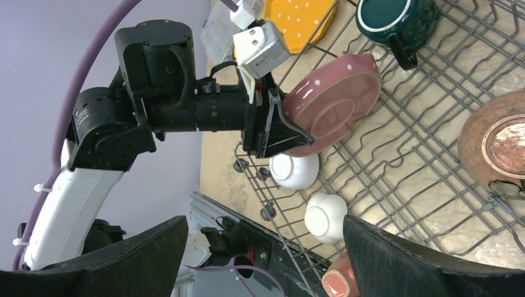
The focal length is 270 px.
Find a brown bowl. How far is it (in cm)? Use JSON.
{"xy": [491, 145], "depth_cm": 28.4}
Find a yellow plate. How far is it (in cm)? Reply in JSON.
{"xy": [296, 15], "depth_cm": 56.2}
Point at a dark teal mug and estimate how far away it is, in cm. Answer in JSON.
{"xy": [396, 21], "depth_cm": 33.2}
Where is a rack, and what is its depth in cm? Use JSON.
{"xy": [392, 169], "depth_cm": 43.5}
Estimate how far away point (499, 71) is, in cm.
33.4
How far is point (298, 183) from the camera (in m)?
0.52
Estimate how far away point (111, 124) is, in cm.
26.2
